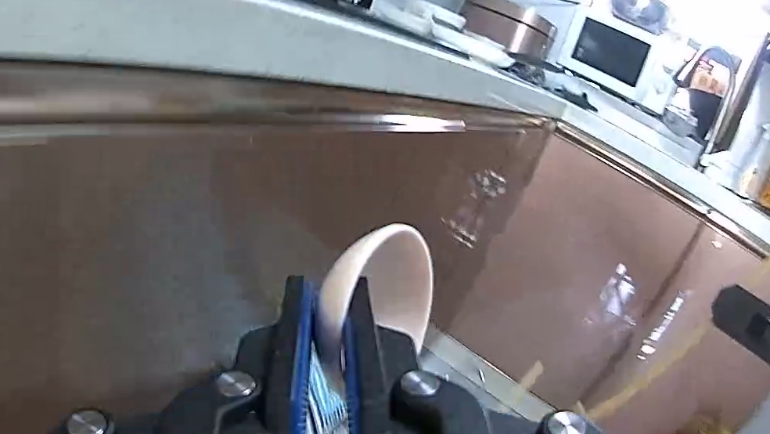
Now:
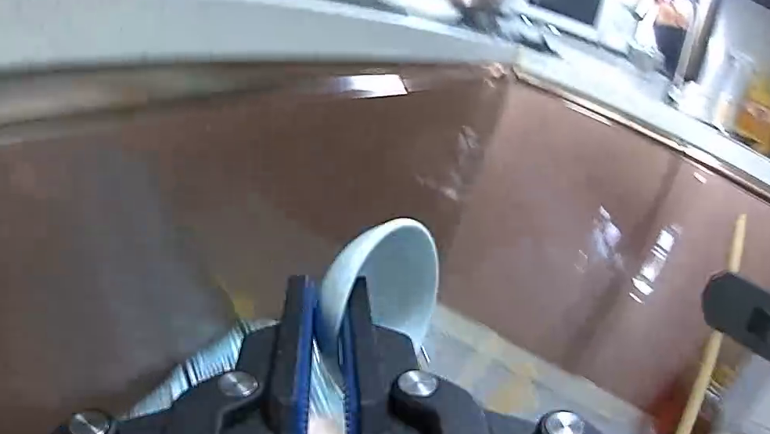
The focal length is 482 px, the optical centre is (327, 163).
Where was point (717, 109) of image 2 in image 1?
[743, 178]
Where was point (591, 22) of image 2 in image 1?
[633, 82]
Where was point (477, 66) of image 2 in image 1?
[521, 114]
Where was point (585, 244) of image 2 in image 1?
[603, 299]
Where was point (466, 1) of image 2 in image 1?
[515, 49]
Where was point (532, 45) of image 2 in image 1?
[574, 99]
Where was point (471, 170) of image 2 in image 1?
[503, 216]
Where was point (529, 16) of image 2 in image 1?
[573, 70]
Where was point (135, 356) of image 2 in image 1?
[187, 355]
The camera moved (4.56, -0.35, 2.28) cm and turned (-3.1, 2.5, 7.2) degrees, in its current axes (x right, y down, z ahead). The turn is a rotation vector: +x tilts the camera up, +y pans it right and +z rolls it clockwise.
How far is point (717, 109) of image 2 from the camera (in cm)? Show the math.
Same point in image 1: (743, 178)
Lens distortion: too large to triangulate
Depth by eye ~ 114.3 cm
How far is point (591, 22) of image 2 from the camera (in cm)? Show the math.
Same point in image 1: (633, 82)
Lens distortion: too large to triangulate
Depth by eye ~ 134.7 cm
